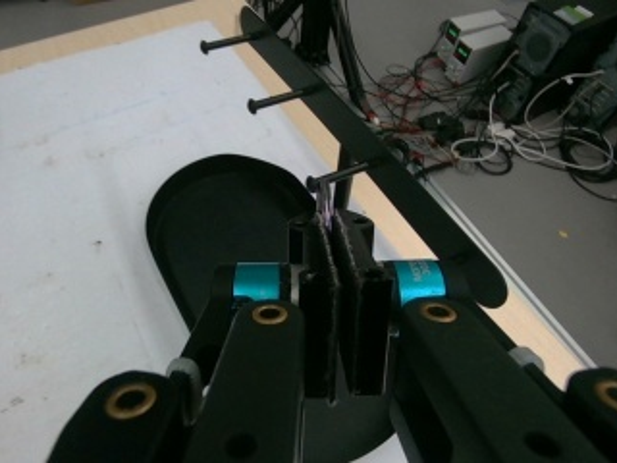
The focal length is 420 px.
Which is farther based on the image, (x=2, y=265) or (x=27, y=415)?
(x=2, y=265)

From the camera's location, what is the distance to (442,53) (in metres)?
1.660

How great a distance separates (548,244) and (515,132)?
1.434 ft

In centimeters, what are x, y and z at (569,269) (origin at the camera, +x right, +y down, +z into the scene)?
(75.2, 10.9, 125.3)

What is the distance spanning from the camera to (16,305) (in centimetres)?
34.6

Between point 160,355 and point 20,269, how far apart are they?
159 mm

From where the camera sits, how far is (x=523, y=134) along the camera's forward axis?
1.508 metres

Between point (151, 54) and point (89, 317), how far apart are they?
1.214 ft

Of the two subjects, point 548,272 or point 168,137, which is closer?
point 168,137

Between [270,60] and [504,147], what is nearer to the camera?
[270,60]

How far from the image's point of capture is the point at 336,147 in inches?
18.98

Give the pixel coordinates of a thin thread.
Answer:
(324, 203)

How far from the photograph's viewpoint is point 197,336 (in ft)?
0.255

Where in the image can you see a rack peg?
(338, 174)

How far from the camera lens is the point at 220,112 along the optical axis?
0.493 metres

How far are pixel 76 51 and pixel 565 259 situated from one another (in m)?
1.331

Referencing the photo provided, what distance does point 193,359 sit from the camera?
73 millimetres

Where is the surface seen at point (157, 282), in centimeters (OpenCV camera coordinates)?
(-13.6, 4.6, 36.7)

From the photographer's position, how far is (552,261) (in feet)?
4.150
